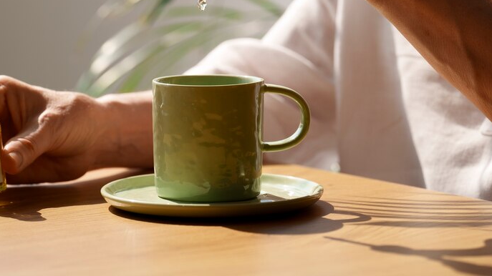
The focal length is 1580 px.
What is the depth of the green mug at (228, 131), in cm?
107.2
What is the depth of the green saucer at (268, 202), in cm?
108.2
